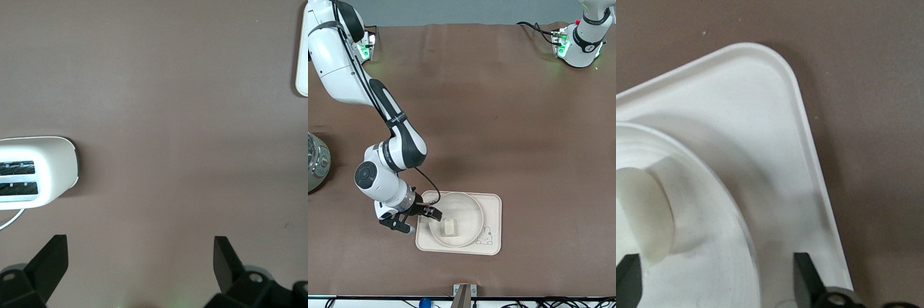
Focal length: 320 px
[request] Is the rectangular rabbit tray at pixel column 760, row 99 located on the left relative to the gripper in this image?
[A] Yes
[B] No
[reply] B
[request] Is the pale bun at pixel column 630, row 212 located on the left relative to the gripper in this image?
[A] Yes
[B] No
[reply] A
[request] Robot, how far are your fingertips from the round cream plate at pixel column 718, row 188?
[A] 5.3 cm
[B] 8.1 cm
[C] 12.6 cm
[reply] A
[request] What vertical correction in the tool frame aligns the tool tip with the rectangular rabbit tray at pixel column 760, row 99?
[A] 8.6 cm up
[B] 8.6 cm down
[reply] A
